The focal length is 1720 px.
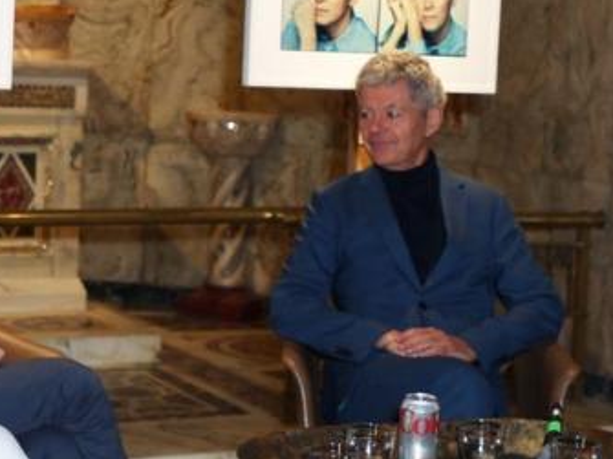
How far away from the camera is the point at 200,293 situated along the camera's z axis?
30.8ft

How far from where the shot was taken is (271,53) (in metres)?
5.59

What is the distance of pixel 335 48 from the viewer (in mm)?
5670

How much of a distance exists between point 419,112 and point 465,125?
163 inches

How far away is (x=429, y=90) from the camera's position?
4.63 metres

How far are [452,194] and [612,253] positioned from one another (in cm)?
301

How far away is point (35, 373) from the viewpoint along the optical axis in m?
3.97

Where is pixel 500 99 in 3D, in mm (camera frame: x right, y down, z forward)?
(949, -636, 8424)

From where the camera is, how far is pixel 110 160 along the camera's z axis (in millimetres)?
9789

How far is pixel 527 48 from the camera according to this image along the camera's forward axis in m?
8.18

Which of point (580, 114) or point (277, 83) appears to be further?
point (580, 114)

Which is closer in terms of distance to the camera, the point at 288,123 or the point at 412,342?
the point at 412,342

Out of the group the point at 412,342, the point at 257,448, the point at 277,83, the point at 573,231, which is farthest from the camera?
the point at 573,231

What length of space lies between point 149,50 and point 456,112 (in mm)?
2005

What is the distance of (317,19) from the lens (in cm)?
562

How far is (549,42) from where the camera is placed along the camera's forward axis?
8015 millimetres

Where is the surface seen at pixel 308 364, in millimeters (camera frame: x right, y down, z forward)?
(5, 361, 4636)

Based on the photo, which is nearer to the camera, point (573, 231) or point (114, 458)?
point (114, 458)

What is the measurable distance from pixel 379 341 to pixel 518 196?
401 cm

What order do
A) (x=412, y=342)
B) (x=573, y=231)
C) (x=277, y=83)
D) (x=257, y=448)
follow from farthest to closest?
(x=573, y=231), (x=277, y=83), (x=412, y=342), (x=257, y=448)

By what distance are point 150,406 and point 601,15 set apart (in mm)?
2664

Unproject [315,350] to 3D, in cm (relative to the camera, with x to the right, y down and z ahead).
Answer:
(2, 32, 459)

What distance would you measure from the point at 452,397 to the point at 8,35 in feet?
5.96
